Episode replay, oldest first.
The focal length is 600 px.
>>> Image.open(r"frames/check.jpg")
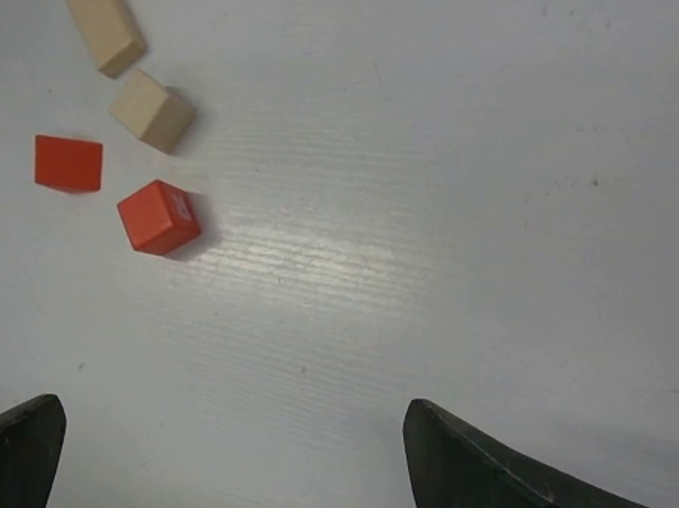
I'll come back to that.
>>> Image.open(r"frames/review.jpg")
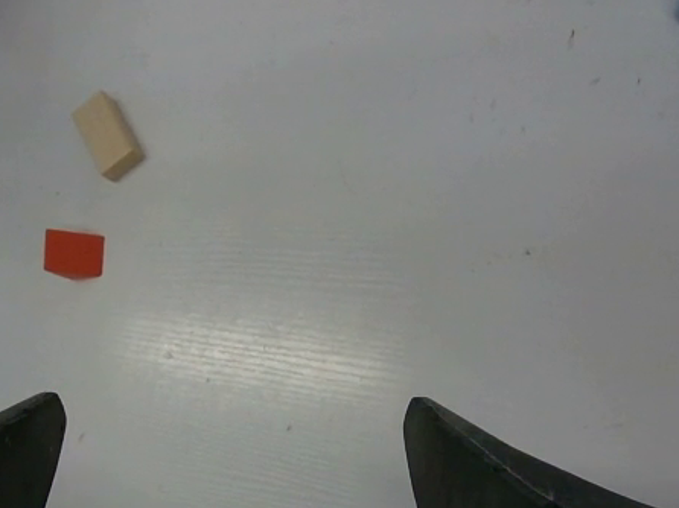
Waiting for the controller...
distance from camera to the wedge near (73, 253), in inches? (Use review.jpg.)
15.8 inches
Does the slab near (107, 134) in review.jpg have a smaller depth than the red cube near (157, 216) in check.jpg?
no
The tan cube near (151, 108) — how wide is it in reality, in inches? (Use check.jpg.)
1.6 inches
